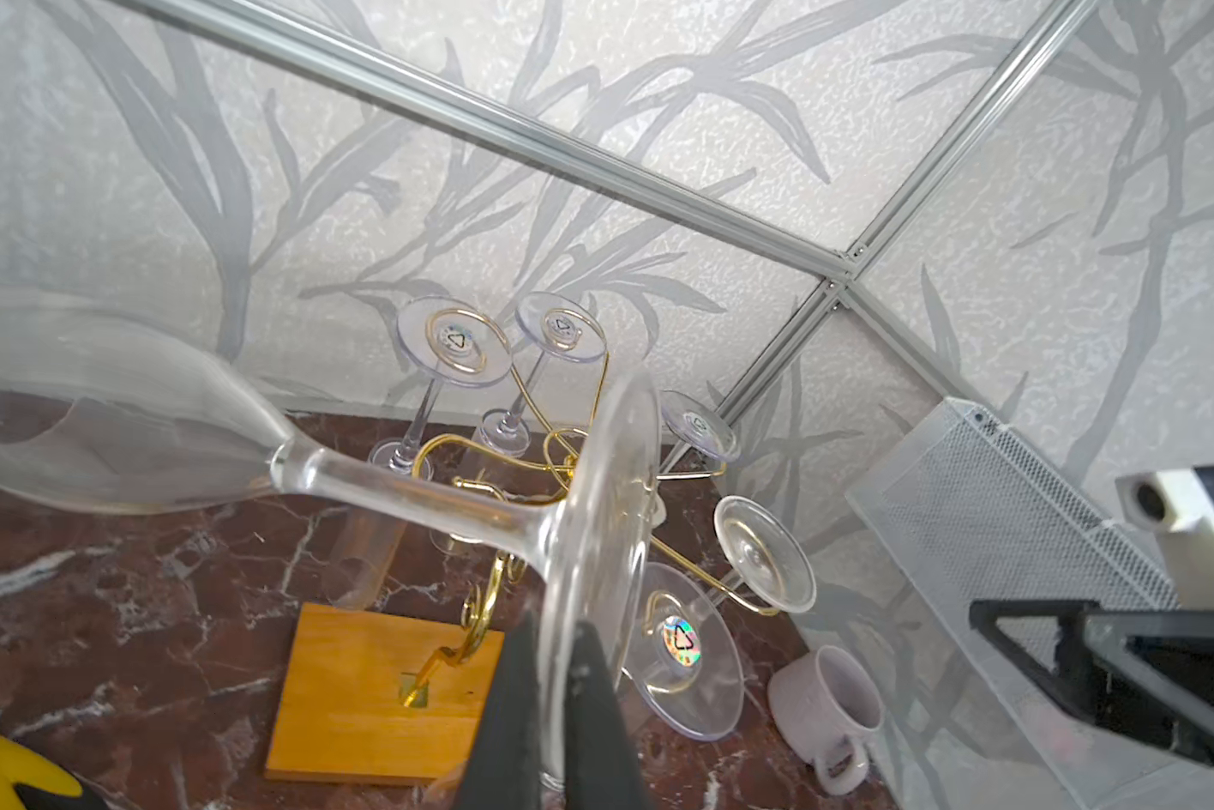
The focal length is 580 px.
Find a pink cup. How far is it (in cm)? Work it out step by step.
Pixel: (825, 697)
Opposite edges: (792, 748), (875, 685)
Span in pixels = sqrt((875 - 792)^2 + (748 - 685)^2) = 104 px
Actual span ≈ 12.4 cm
Depth = focal length * actual span / span in pixels = 580 * 12.4 / 104 = 69.2 cm
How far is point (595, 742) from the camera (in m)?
0.068
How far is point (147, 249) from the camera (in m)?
0.551
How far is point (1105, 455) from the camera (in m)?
0.651
